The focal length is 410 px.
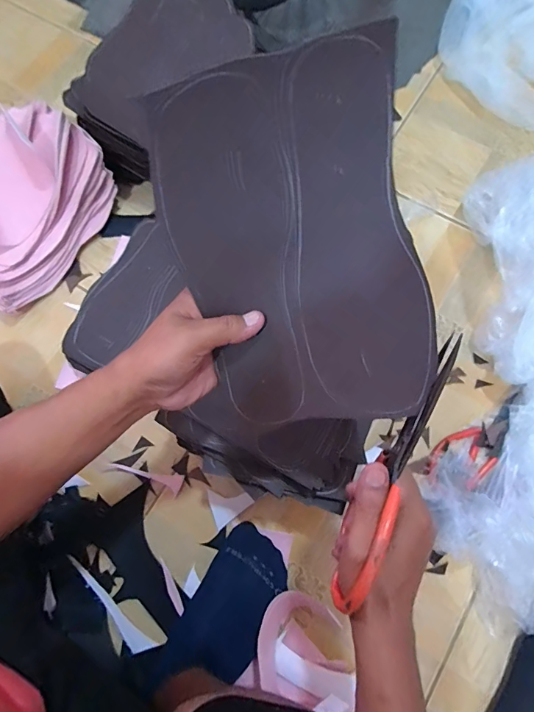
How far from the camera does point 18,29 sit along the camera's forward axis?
86.8 cm

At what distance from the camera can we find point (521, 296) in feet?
1.704

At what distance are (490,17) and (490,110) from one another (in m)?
0.162

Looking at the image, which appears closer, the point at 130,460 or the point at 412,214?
the point at 130,460

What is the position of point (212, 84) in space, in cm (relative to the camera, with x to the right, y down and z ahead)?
(-3.4, -16.9, 25.3)

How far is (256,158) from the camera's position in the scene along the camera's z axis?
284 millimetres

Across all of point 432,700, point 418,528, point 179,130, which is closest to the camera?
point 179,130

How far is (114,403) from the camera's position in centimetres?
30.6

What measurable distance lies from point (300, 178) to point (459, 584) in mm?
504

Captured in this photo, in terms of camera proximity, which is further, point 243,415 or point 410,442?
point 243,415

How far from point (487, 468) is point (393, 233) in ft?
1.253

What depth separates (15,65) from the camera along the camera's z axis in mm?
887

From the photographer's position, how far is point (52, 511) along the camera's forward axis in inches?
20.76

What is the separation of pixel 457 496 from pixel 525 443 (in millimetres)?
108

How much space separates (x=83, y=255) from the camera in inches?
25.10

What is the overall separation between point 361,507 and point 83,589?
41.4 centimetres

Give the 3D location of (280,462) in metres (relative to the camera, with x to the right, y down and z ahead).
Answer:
(0.014, 0.108, 0.412)

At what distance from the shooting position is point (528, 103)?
2.192 feet

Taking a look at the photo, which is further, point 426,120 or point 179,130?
point 426,120

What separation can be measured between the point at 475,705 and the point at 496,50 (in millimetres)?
956

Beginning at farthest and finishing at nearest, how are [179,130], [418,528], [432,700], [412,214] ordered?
1. [412,214]
2. [432,700]
3. [418,528]
4. [179,130]

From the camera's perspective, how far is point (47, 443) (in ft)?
0.954

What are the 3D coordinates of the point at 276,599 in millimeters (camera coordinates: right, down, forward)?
(10, 276, 461)
